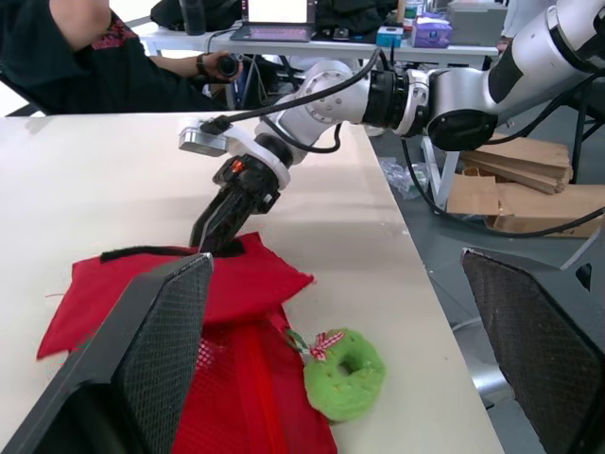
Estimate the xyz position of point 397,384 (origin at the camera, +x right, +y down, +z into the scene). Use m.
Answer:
(0.069, 0.116, 0.275)

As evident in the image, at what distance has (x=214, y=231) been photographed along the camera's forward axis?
0.34 m

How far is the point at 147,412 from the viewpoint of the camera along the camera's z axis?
0.209 ft

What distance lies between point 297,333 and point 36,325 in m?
0.22

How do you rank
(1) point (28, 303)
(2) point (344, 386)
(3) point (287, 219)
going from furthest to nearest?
1. (3) point (287, 219)
2. (1) point (28, 303)
3. (2) point (344, 386)

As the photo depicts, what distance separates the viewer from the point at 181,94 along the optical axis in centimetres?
99.7

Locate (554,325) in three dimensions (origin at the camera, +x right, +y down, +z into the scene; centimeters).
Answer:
(4.5, 1.8, 6.7)

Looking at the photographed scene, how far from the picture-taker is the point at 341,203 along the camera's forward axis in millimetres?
455

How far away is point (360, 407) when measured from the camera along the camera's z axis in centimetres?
23.9

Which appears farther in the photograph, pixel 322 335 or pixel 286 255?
pixel 286 255

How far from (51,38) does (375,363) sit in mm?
932

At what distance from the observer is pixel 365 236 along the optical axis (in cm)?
40.8

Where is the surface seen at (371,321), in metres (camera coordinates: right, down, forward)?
(0.058, 0.080, 0.320)

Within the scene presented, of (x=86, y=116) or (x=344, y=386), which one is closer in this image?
(x=344, y=386)

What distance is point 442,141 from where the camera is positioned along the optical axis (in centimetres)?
38.3

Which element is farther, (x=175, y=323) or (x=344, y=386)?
(x=344, y=386)

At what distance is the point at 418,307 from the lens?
33.4cm

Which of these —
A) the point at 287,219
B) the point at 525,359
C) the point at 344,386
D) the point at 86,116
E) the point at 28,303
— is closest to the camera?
the point at 525,359

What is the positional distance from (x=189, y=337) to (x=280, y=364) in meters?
0.18

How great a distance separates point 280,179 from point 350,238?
0.336 feet

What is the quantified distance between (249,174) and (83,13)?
714 mm

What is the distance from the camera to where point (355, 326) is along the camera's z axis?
0.32 m

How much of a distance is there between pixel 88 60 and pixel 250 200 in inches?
28.71
